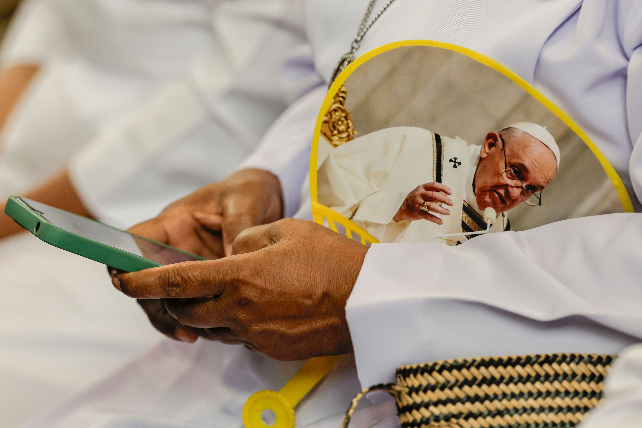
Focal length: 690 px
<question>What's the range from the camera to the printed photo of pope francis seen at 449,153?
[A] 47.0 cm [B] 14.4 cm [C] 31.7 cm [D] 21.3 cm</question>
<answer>A</answer>
